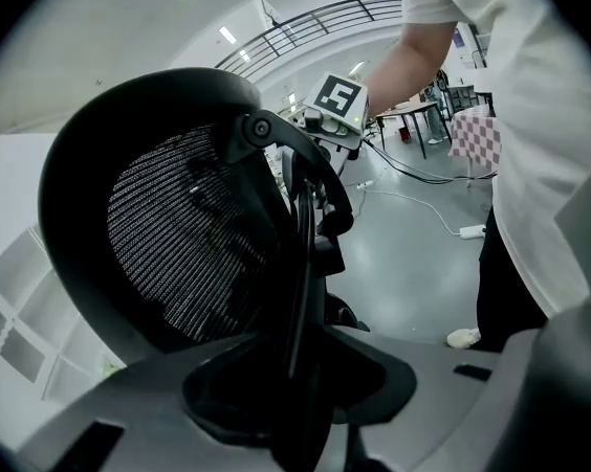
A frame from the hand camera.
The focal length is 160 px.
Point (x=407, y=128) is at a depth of 2.5m.
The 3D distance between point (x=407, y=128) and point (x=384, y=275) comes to 3.3m.
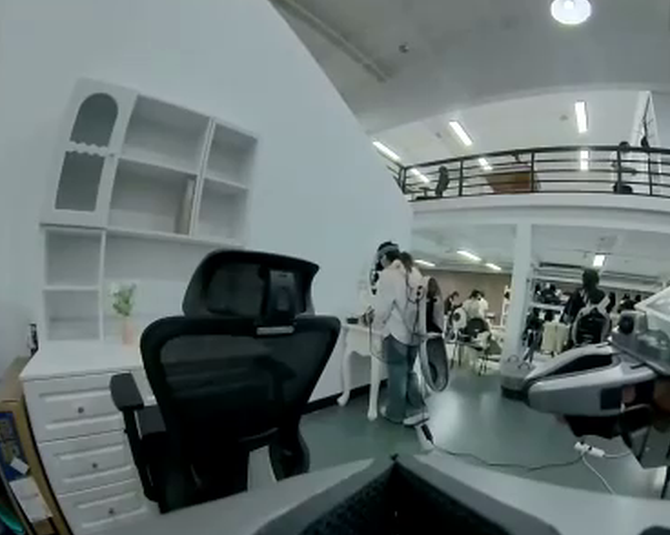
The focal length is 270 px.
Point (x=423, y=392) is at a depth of 2.1m.
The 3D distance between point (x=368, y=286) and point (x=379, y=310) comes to 0.5m.
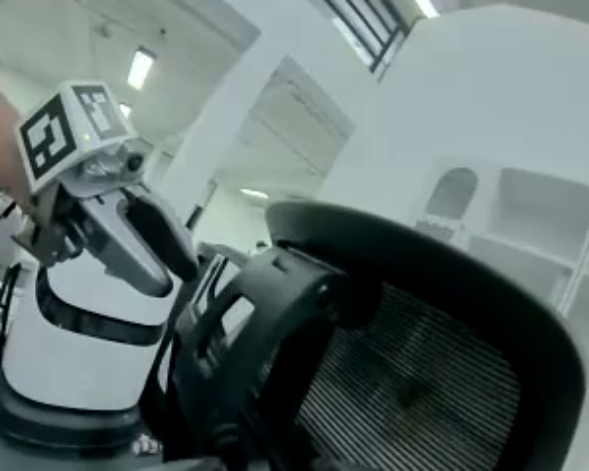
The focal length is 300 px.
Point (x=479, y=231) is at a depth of 1.1m.
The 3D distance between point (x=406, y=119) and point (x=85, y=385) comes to 2.3m.
